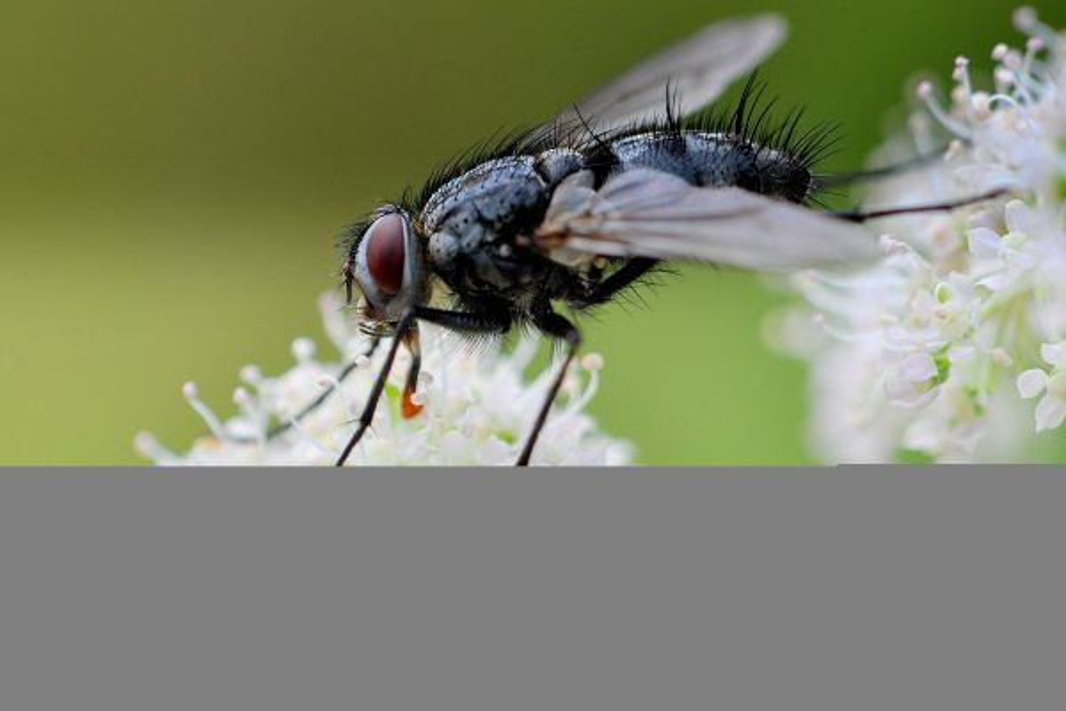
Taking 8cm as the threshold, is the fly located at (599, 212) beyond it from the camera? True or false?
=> False
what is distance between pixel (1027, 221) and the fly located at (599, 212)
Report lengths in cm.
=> Straight line: 0.9cm.
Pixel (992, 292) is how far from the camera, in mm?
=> It's about 46mm away.
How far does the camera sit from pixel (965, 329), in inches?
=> Maybe 1.8in.
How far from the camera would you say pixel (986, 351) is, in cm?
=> 4.6cm.
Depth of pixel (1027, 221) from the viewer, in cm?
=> 4.5cm, roughly.
